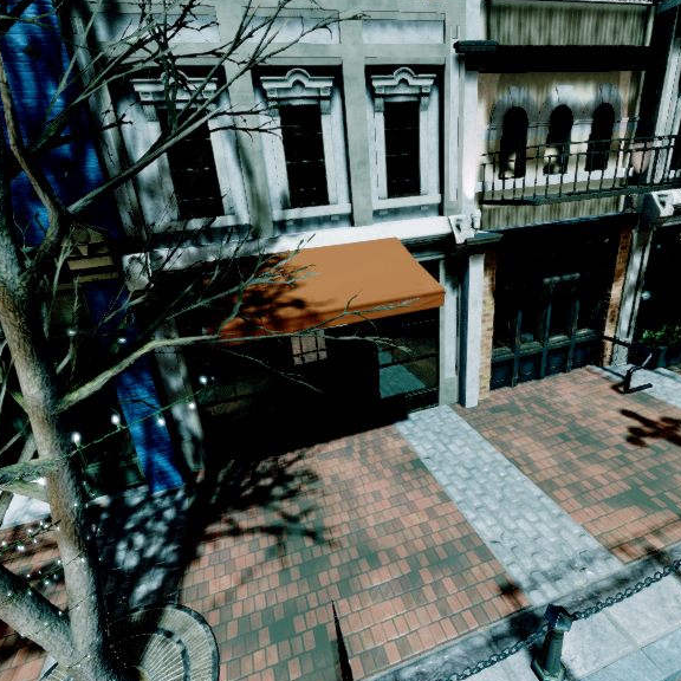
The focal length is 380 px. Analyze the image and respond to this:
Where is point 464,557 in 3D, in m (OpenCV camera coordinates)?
(1.53, 2.66, 4.74)

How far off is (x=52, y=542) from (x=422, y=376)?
645 cm

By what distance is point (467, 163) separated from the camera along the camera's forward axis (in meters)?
6.28

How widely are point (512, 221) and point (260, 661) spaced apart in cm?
753

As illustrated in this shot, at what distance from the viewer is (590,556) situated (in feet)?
15.0

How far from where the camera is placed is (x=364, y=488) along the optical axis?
5.93m

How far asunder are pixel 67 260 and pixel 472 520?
6.18m

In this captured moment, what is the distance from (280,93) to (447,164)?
281cm

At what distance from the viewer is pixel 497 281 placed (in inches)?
287

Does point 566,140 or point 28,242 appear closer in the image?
point 28,242

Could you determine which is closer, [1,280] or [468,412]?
[1,280]

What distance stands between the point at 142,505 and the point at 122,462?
0.74m

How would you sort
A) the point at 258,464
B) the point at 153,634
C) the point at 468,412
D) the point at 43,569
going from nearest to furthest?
the point at 153,634 < the point at 43,569 < the point at 258,464 < the point at 468,412

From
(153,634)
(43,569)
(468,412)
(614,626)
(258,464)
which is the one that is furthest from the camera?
(468,412)

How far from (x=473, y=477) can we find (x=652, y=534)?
218 centimetres

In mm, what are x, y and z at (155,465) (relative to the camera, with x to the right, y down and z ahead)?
(-2927, 1964, 6095)

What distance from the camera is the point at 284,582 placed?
467 centimetres

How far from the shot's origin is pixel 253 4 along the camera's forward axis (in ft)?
15.3

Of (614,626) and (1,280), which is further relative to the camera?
(614,626)

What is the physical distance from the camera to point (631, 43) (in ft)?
21.5

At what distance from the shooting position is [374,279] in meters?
5.11

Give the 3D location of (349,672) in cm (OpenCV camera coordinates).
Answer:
(5, 184, 217)

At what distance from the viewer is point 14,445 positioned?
656 cm
